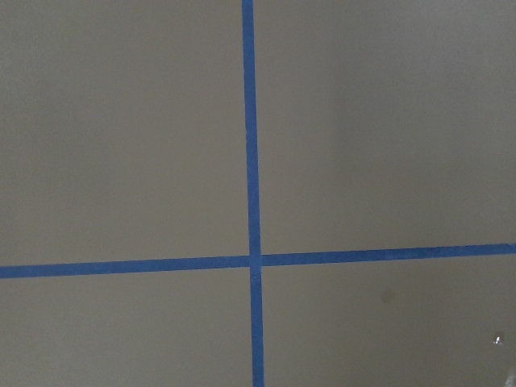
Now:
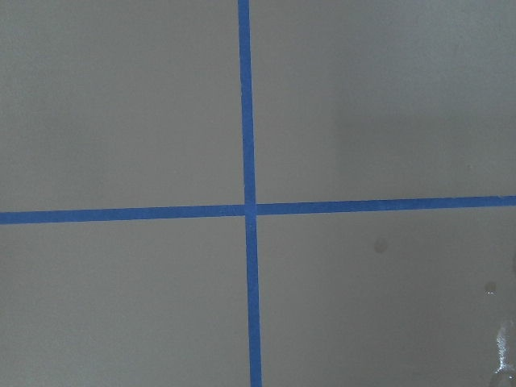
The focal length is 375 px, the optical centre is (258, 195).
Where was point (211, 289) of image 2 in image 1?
[216, 342]
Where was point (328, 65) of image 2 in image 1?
[335, 111]
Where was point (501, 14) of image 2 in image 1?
[513, 55]
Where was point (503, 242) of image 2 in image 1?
[512, 290]
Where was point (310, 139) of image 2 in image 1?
[316, 187]
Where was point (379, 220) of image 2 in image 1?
[386, 270]
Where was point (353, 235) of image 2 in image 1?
[360, 285]
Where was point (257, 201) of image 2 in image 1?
[262, 252]
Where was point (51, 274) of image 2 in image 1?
[52, 329]
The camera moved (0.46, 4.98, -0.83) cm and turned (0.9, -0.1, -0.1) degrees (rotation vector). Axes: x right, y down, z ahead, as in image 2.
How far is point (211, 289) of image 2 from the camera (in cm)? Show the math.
In image 1: (216, 342)
Lens distortion: small
With the camera's turn undone = (216, 342) rotated by (-0.9, 0.1, 0.1) degrees = (216, 349)
Shift in y = 349 - 289 = 60 px
Pixels from centre = 349 - 195 = 154 px
Depth = (focal length * move down - pixels from centre * move ahead) / shift = (375 * 4.98 - 154 * (-0.83)) / 60 = (1867.5 - (-127.82)) / 60 = 1995.32 / 60 = 33.3 cm
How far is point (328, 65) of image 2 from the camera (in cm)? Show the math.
In image 1: (335, 111)
Lens distortion: small
With the camera's turn undone = (335, 111) rotated by (-0.9, 0.1, 0.1) degrees = (336, 117)
Shift in y = 117 - 65 = 52 px
Pixels from centre = 117 - 195 = -78 px
Depth = (focal length * move down - pixels from centre * move ahead) / shift = (375 * 4.98 - (-78) * (-0.83)) / 52 = (1867.5 - 64.74) / 52 = 1802.76 / 52 = 34.7 cm
